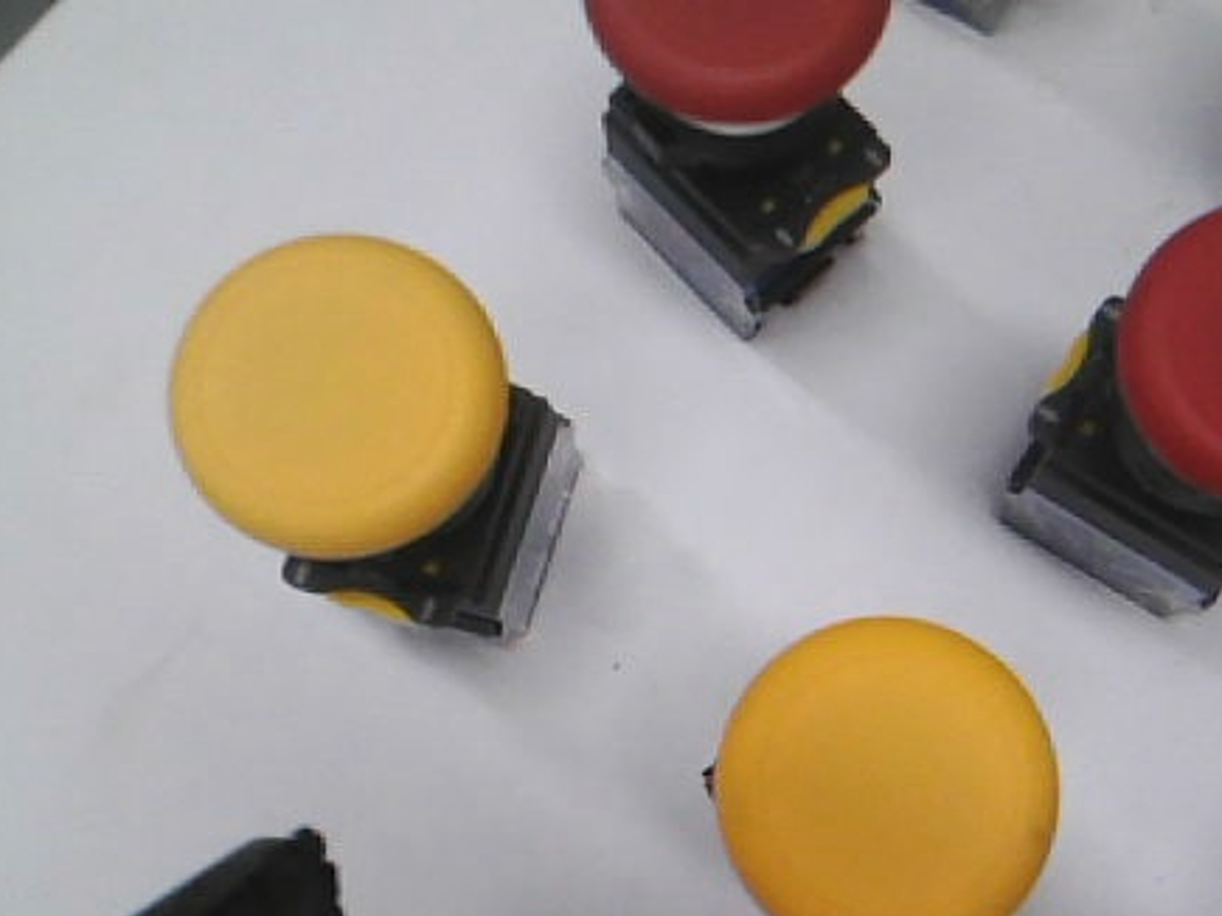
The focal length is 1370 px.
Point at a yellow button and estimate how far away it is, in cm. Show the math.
Pixel: (883, 785)
Edges: (714, 790), (1057, 790)
Size in the image = 1057 − 714 = 343 px
Physical size ≈ 3.8 cm
Distance = focal length × physical size ÷ size in the image = 1370 × 3.8 ÷ 343 = 15.2 cm
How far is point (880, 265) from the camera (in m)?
0.24
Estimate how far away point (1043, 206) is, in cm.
24.4
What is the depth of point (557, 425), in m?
0.21
